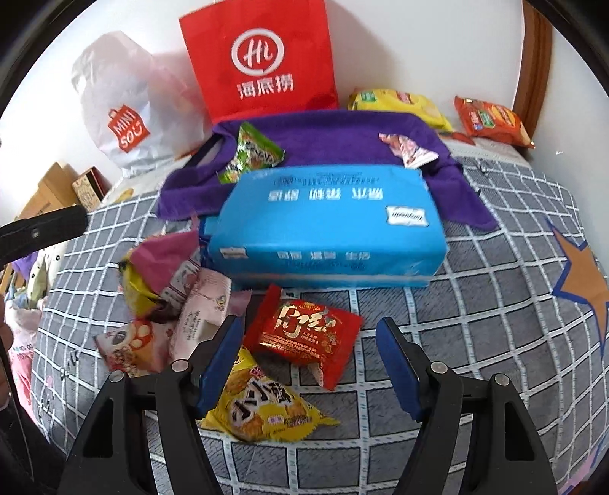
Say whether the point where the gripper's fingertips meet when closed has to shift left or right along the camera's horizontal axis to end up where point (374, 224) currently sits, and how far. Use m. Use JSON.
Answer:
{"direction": "right", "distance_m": 0.038}

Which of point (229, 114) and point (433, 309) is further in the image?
point (229, 114)

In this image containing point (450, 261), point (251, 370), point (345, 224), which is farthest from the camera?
point (450, 261)

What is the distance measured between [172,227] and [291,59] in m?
0.297

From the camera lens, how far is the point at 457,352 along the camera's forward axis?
0.436ft

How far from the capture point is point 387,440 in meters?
0.103

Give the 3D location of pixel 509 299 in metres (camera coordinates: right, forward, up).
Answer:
(0.171, 0.144, -0.034)

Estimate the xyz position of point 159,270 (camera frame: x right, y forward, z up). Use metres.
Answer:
(-0.098, 0.131, -0.007)

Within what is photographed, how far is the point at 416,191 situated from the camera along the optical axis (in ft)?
0.484

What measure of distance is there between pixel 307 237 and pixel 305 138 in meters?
0.253

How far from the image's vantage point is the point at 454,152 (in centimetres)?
27.9

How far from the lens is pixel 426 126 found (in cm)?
27.6

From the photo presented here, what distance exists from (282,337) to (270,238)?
6.0 centimetres

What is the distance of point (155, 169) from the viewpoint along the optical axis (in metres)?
0.371

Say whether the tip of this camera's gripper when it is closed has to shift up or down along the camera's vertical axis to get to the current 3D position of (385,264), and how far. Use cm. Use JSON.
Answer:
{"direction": "up", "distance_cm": 3.4}

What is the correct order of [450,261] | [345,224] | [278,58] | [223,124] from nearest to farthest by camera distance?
1. [345,224]
2. [450,261]
3. [278,58]
4. [223,124]

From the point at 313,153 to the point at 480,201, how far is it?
214 millimetres

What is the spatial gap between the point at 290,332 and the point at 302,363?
2.1cm

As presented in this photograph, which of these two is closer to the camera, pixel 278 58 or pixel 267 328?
pixel 267 328

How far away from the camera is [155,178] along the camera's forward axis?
343 millimetres

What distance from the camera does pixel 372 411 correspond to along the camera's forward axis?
0.118 meters

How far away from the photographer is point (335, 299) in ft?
0.564

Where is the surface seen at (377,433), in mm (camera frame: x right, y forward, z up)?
(40, 106, -103)

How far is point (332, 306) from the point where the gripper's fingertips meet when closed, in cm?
4.3

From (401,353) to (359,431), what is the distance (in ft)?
0.236

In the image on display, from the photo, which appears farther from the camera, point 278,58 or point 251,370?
point 278,58

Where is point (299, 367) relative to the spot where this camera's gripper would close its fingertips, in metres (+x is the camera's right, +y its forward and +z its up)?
(-0.008, 0.015, -0.035)
